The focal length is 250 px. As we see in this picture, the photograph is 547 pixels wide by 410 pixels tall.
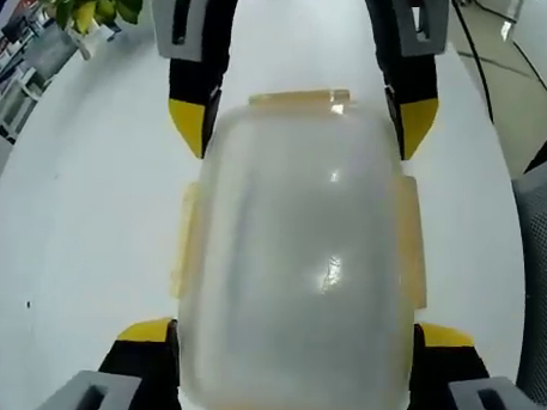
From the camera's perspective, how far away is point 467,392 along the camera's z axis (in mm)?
41

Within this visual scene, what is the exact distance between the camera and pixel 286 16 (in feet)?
1.05

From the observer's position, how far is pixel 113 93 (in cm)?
34.3

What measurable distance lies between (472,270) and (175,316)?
235 millimetres

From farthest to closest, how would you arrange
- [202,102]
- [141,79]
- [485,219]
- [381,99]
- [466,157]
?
[141,79], [381,99], [466,157], [485,219], [202,102]

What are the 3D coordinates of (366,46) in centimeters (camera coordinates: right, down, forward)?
(11.1, -20.0, 25.5)

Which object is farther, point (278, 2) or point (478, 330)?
point (278, 2)

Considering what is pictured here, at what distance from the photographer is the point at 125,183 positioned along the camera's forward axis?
0.25 metres

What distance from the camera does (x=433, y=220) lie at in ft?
0.54

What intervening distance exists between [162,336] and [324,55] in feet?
1.00

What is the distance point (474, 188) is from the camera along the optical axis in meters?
0.17

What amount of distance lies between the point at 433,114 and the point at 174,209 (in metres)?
0.21

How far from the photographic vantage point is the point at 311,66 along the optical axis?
0.833 feet

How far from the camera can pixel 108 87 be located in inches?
14.21

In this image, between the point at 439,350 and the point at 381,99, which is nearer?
the point at 439,350

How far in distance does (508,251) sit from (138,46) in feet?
2.22

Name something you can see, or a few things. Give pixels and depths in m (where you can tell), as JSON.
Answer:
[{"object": "clear plastic container", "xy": [296, 264]}, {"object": "white table", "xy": [86, 234], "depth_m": 0.235}, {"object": "dark cable", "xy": [468, 35]}]

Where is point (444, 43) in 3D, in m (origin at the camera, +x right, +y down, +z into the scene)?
(0.068, -0.067, 0.070)
